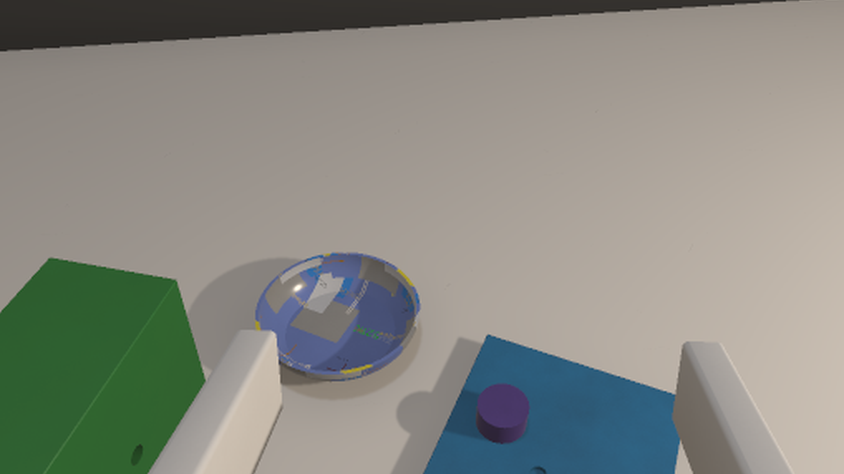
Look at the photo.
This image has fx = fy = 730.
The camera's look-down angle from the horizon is 43°.
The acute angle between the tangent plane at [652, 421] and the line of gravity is 90°.
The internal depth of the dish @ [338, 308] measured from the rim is 23 millimeters.
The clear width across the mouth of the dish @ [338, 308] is 105 millimeters.
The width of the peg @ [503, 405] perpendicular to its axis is 32 millimeters.
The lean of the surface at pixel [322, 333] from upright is 90°.
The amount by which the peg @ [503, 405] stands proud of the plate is 17 millimeters.
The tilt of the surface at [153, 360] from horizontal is 90°.
